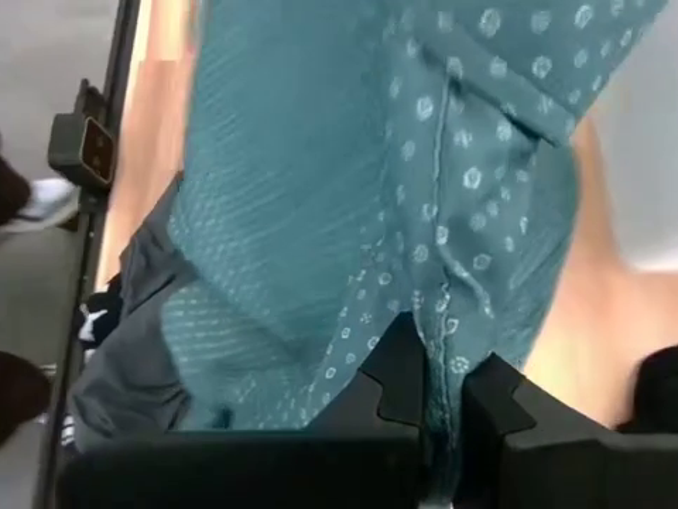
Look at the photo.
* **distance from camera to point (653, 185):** 34.9 centimetres
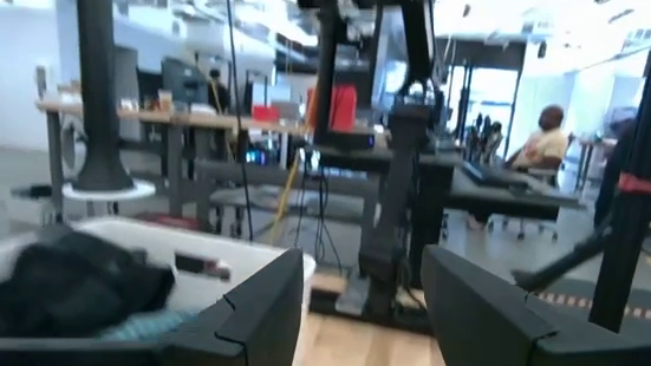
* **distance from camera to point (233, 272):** 44.0 centimetres
